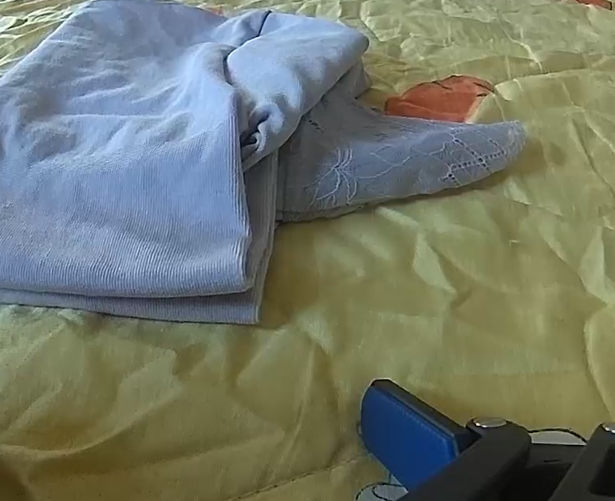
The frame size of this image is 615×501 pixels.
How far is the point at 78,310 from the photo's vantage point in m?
0.174

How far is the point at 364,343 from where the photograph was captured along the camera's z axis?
0.566 feet

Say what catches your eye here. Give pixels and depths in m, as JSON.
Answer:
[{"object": "garment", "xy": [106, 165], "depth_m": 0.206}]

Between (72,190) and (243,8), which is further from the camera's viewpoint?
(243,8)

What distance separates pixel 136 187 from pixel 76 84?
0.106 metres

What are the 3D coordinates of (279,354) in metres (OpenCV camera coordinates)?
(-0.008, 0.029, 0.168)

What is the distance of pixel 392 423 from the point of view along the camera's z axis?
0.124 meters

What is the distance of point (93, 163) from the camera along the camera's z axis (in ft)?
0.685

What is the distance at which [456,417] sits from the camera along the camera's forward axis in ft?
0.493

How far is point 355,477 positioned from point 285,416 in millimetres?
25

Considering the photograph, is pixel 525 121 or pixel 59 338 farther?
pixel 525 121

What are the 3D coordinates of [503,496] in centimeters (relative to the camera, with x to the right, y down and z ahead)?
(3.2, 3.7, 8.3)

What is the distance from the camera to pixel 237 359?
0.164 meters

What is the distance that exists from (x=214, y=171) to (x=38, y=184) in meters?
0.069

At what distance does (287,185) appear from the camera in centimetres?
21.5

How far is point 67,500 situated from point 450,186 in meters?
0.180

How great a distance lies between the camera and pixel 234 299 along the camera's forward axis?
0.175 meters

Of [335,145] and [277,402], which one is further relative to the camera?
[335,145]
